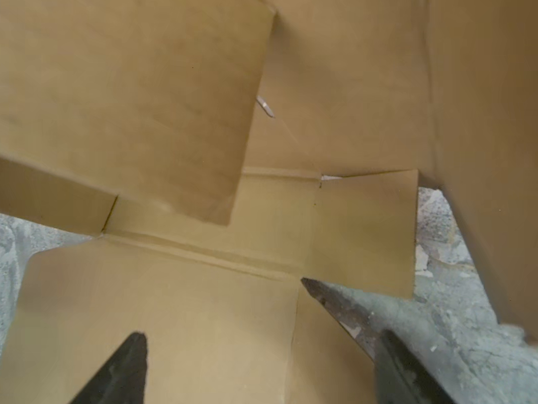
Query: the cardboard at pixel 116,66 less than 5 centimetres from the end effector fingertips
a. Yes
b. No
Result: b. No
